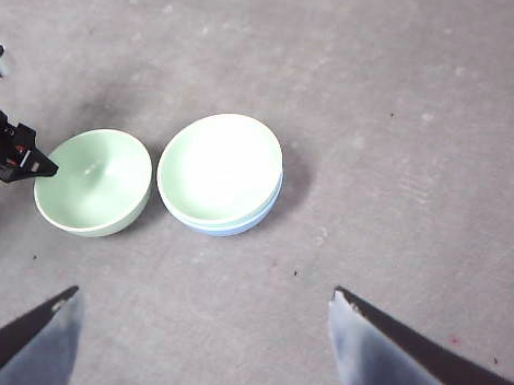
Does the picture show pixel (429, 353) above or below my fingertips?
Below
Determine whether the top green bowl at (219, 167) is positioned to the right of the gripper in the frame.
Yes
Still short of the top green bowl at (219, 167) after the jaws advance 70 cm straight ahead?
No
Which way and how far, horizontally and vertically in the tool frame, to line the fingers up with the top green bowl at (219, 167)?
1.5 cm to the right / 9.6 cm down
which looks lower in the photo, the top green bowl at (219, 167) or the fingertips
The fingertips
